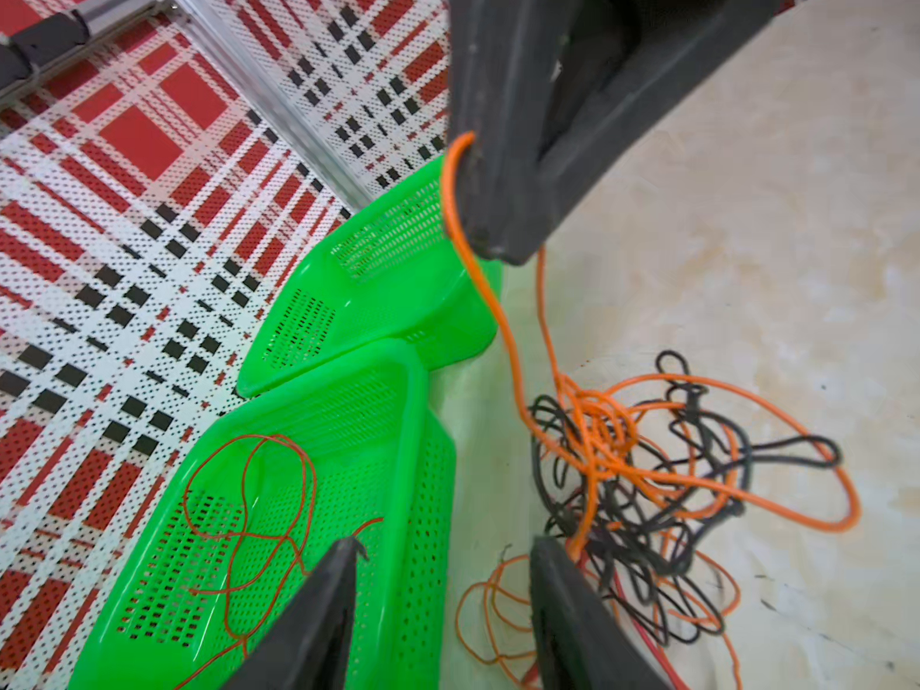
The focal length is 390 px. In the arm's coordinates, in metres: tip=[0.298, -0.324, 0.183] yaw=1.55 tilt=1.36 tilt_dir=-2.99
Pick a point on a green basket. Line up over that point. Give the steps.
Green basket: at (354, 413)
Going straight down, the gripper lands at: (669, 677)
Offset right in the picture ≈ -0.193 m
Offset up in the picture ≈ 0.202 m
Picture right, in the arm's axes = (cos(yaw), sin(yaw)) = (cos(1.55), sin(1.55)) = (0.021, 1.000)
Picture up, in the arm's axes = (-sin(yaw), cos(yaw)) = (-1.000, 0.021)
Move = offset right * picture right + offset up * picture up = -0.193 * (0.021, 1.000) + 0.202 * (-1.000, 0.021) = (-0.206, -0.189) m
Target = tip + move = (0.298, -0.324) + (-0.206, -0.189) = (0.092, -0.513) m
Length of the move = sqrt((-0.206)^2 + (-0.189)^2) = 0.280 m
Lined up before moving (within 0.02 m)? 0.280 >= 0.02, so no
